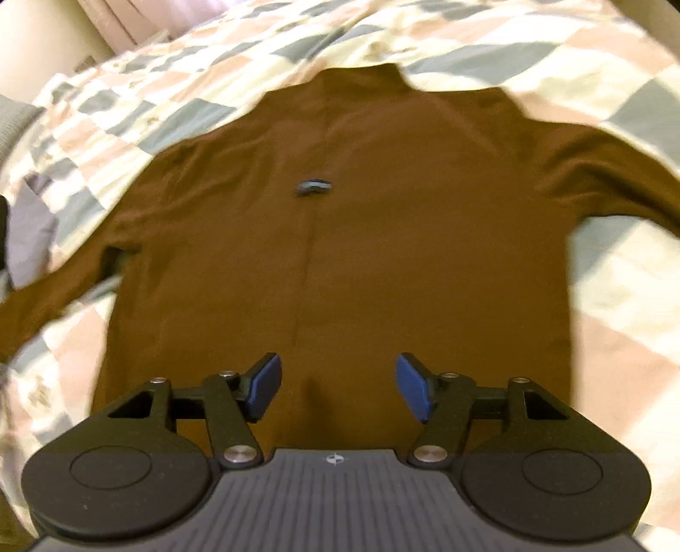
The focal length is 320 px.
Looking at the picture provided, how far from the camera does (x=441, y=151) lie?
26.2cm

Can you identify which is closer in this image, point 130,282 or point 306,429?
point 306,429

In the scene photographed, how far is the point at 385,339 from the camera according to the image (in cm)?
19.8

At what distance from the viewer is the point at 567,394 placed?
0.154 metres

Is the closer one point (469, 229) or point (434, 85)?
point (469, 229)

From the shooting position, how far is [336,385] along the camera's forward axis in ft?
0.633

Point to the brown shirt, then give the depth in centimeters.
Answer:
(361, 253), 23.5 centimeters

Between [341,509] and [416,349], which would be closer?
[341,509]

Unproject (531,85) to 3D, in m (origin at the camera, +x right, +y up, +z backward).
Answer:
(0.219, 0.223, -0.270)

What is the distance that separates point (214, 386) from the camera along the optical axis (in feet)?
0.280

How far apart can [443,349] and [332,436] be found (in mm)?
87

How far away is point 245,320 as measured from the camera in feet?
0.771

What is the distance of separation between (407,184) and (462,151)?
64 millimetres

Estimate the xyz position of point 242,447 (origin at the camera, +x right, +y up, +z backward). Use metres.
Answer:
(-0.020, -0.035, -0.058)

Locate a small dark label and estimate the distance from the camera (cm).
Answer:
[314,187], 27.6 cm

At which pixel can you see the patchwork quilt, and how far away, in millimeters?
[176, 91], 526 millimeters

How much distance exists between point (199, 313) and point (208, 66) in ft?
2.022

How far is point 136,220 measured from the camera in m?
0.319

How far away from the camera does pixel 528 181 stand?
0.744ft

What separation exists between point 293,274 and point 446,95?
25.2 centimetres
